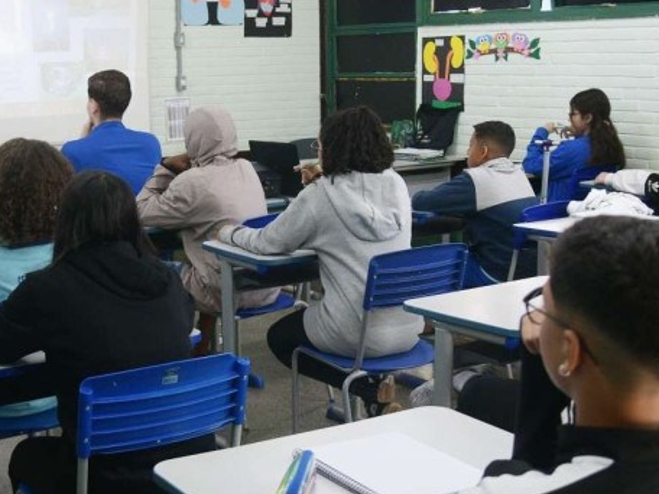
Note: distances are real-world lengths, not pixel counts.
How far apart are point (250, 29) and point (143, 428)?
5.40 metres

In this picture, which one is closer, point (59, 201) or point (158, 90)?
point (59, 201)

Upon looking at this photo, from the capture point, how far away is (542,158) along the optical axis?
19.1ft

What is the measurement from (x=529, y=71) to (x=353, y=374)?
3.45 metres

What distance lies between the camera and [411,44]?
23.5 feet

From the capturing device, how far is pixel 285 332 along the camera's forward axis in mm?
3708

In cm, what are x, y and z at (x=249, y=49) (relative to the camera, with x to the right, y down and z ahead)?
(-57, -140, 734)

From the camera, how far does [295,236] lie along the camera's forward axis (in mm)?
3596

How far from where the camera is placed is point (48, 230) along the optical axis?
9.38ft

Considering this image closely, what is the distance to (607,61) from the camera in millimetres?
5896

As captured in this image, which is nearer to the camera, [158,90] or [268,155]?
[268,155]

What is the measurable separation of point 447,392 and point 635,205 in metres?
2.06

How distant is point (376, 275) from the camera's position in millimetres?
3385

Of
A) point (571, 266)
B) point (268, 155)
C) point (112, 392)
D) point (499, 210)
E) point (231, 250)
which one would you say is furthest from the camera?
point (268, 155)

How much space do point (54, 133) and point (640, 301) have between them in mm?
5794

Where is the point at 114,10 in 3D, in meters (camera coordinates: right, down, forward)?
(-1.39, -1.53, 6.67)

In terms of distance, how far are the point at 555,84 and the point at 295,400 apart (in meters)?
3.19

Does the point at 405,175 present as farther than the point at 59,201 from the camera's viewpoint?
Yes

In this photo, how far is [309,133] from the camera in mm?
7820

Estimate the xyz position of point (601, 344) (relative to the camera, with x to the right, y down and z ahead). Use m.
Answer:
(0.32, 0.12, 1.24)

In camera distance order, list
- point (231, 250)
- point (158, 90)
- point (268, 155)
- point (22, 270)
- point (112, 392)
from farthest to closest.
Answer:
point (158, 90) > point (268, 155) > point (231, 250) > point (22, 270) > point (112, 392)

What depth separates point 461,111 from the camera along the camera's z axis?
6829 mm

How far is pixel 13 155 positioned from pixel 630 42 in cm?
399
